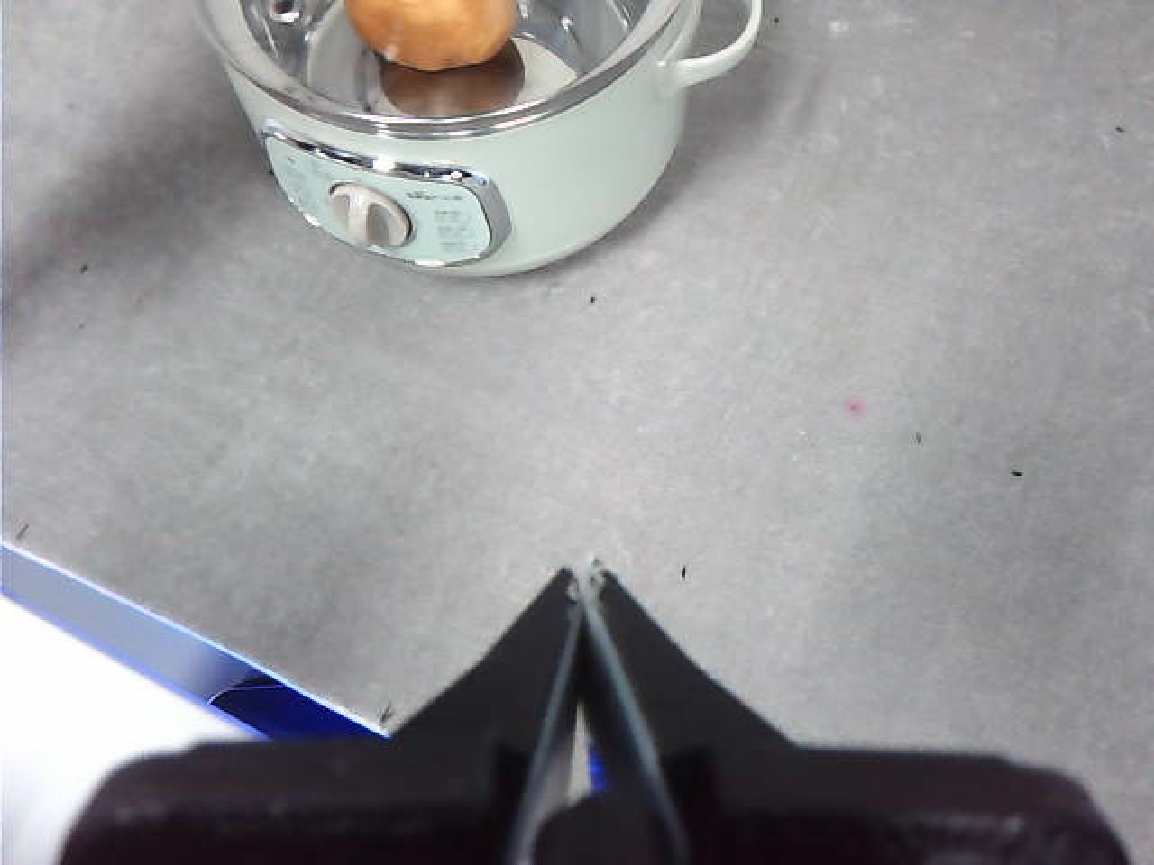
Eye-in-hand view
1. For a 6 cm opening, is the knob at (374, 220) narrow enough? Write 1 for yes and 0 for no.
1
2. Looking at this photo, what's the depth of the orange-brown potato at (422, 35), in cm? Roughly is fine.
That's 41 cm.
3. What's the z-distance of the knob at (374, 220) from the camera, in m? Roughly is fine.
The camera is 0.39 m from the knob at (374, 220).
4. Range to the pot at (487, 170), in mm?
371 mm.
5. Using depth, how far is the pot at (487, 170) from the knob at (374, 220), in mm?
Around 63 mm.
